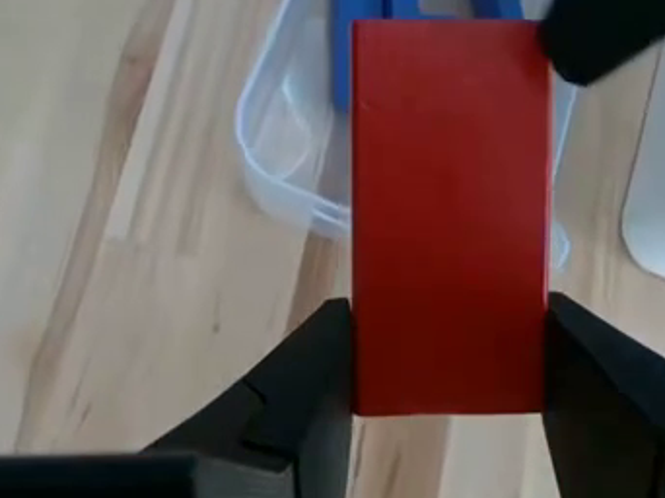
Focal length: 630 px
Keeping the camera still, which direction would the red block @ [450, 74] have to move to be centred left-to-right in the image? Choose left or right.
[a] left
[b] right
[a] left
Is a finger opening of 4 cm too small for the red block @ [450, 74]?
[a] No
[b] Yes
[a] No
